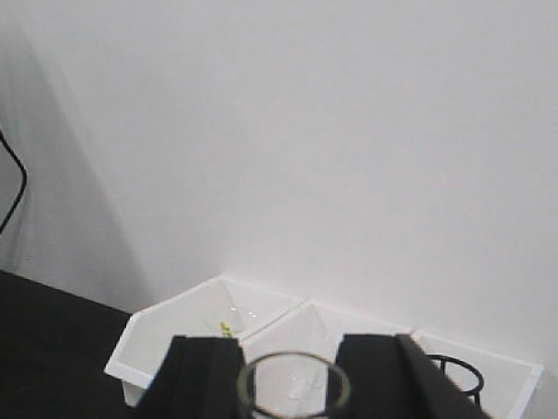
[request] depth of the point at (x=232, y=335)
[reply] The estimated depth of the point at (x=232, y=335) from the camera is 36.2 inches.
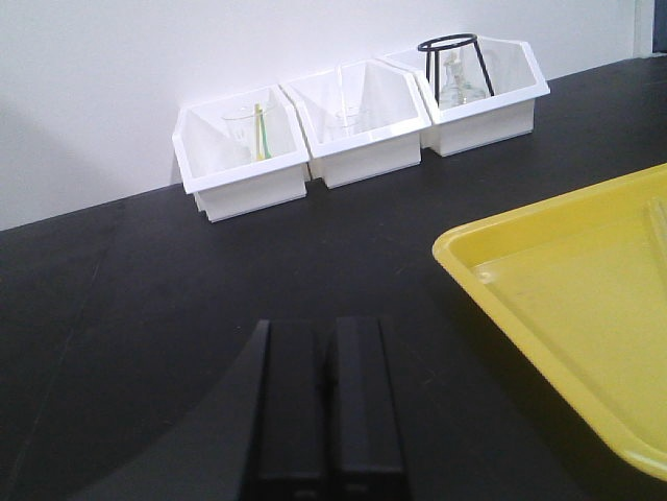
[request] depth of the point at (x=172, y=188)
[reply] The estimated depth of the point at (x=172, y=188) from the camera is 32.0 inches.
